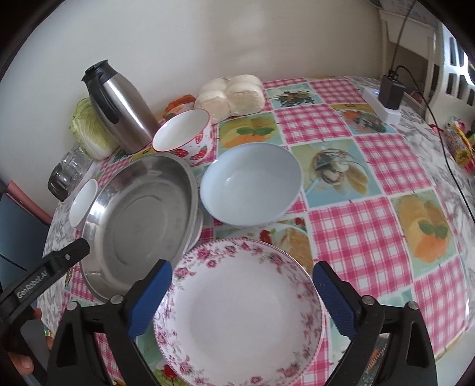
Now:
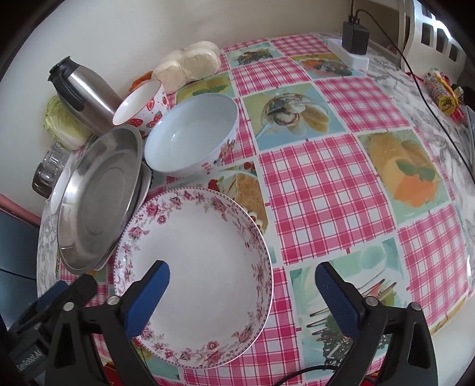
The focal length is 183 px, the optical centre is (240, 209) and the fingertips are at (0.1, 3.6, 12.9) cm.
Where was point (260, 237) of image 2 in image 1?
[315, 293]
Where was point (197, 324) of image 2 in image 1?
[241, 361]
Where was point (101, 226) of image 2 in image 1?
[135, 257]
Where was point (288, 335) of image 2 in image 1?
[322, 369]
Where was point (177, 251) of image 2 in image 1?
[225, 294]
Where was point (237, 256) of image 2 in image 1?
[287, 304]
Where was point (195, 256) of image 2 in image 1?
[246, 301]
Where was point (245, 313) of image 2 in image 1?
[290, 352]
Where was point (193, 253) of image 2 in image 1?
[244, 299]
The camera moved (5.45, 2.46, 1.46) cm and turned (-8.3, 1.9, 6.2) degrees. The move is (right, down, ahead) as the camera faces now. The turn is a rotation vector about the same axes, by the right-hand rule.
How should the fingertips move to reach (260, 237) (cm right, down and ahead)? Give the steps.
In image 1: (315, 293)
Lens distortion: too large to triangulate
Depth by eye ≈ 13.9 cm
Right of the camera = (x − centre x) × depth / focal length = (260 − 240) × 13.9 / 183 = 1.5 cm
Down from the camera = (y − centre y) × depth / focal length = (237 − 209) × 13.9 / 183 = 2.1 cm
From the fingertips = (right, down, depth) − fingertips = (1.5, 2.1, 13.9) − (0.1, 3.6, 12.9) = (1.4, -1.5, 1.0) cm
Is that point where the fingertips would close? maybe
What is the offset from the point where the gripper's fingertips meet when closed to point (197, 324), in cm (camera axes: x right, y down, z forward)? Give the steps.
In image 1: (241, 361)
Lens distortion: too large to triangulate
Depth by eye ≈ 14.9 cm
Right of the camera ≈ -4.2 cm
Down from the camera ≈ 11.2 cm
From the fingertips = (right, down, depth) − fingertips = (-4.2, 11.2, 14.9) − (0.1, 3.6, 12.9) = (-4.3, 7.6, 2.0) cm
Is that point where the fingertips would close? no
